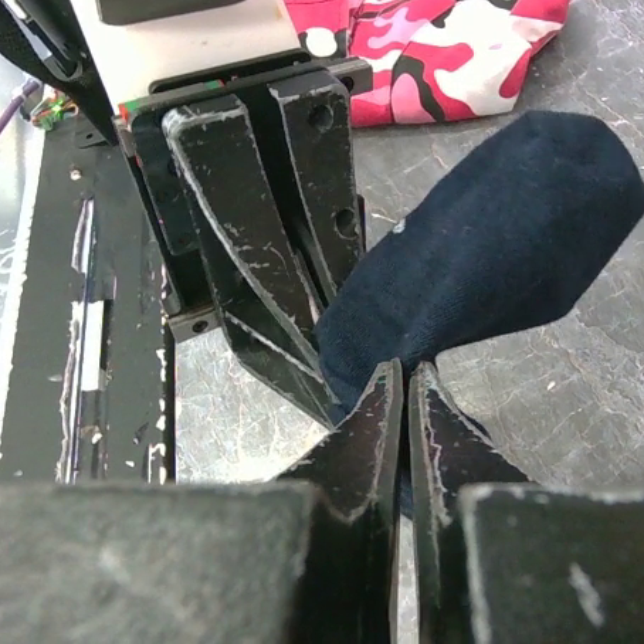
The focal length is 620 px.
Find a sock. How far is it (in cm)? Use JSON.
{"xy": [497, 246], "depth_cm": 16.3}
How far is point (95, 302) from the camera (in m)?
0.434
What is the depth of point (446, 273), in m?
0.157
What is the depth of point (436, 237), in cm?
16.4
